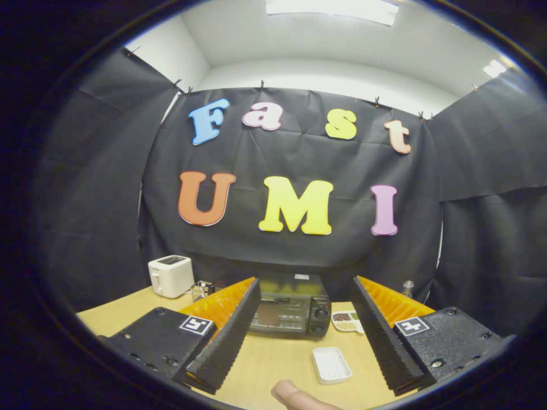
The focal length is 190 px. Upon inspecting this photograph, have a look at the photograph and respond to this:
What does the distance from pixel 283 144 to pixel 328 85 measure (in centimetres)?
68.4

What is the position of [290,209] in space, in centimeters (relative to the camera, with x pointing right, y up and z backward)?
(8.0, -2.6, -89.2)

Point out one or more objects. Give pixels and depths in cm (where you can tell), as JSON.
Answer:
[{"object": "toaster oven", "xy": [290, 312], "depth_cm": 41.9}, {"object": "wooden table", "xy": [281, 359]}, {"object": "white tray", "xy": [331, 364]}]

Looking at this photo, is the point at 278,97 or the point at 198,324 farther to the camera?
the point at 278,97

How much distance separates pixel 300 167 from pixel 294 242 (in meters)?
0.430

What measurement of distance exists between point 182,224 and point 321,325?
2.737 feet

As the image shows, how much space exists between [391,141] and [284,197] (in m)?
0.778

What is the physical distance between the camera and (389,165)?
2.932 feet

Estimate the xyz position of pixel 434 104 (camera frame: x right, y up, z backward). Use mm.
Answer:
(1279, 1037, -885)

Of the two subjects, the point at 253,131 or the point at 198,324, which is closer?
the point at 198,324

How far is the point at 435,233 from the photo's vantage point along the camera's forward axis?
77.4 centimetres

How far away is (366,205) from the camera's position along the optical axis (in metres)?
0.855

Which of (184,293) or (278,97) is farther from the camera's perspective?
(278,97)

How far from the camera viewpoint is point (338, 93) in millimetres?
1010

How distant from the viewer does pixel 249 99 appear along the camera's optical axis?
3.386ft

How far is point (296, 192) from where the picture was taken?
2.981ft

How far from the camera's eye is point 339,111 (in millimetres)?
980

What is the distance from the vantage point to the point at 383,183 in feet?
2.864
